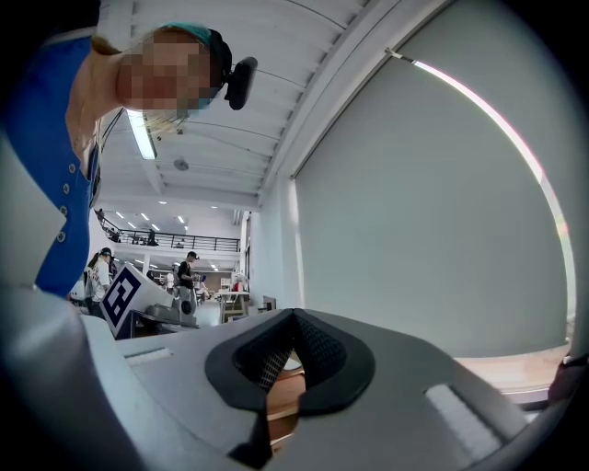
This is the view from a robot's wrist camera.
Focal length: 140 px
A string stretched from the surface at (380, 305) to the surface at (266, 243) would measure 1.697 metres.
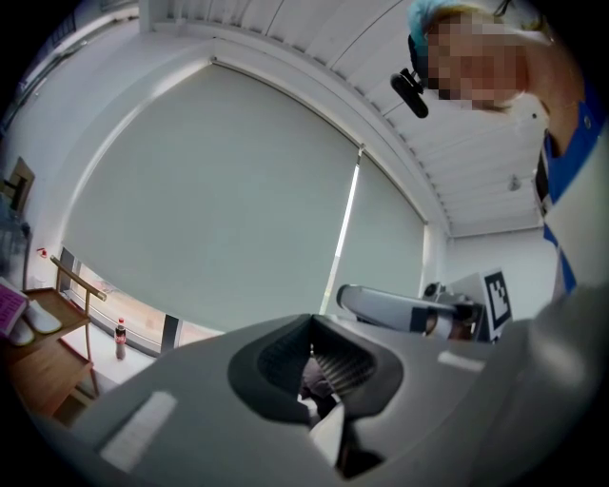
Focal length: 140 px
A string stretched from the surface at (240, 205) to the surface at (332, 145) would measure 0.993 metres.
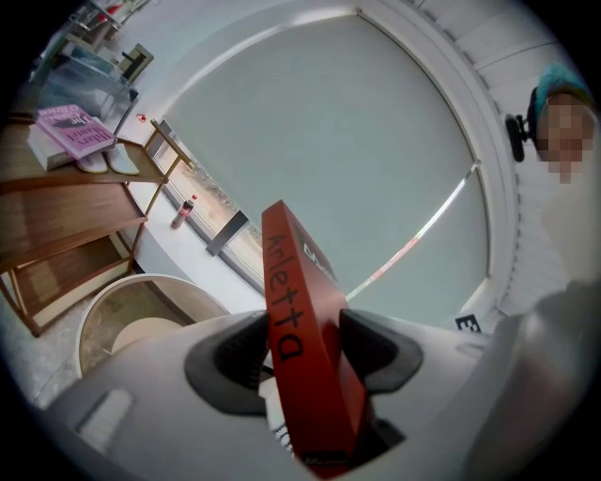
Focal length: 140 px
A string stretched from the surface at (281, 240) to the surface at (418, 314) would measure 1.677 metres.
